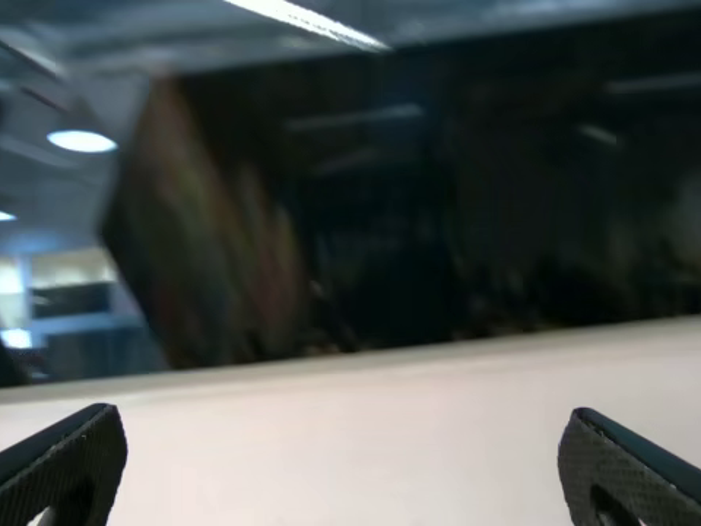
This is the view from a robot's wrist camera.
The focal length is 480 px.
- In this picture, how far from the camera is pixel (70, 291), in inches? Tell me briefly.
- Seen from the camera, pixel (70, 291) lies at a depth of 19.0 inches.
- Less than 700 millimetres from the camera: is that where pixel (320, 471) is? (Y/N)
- Y
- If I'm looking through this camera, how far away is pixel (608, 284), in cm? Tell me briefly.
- The depth of pixel (608, 284) is 48.6 centimetres.
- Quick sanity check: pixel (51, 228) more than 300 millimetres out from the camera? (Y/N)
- Y
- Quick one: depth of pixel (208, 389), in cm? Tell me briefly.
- The z-distance from the camera to pixel (208, 389) is 50.7 centimetres.
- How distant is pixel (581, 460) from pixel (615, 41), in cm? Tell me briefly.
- The distance separating pixel (615, 41) and pixel (581, 460) is roughly 46.7 centimetres.
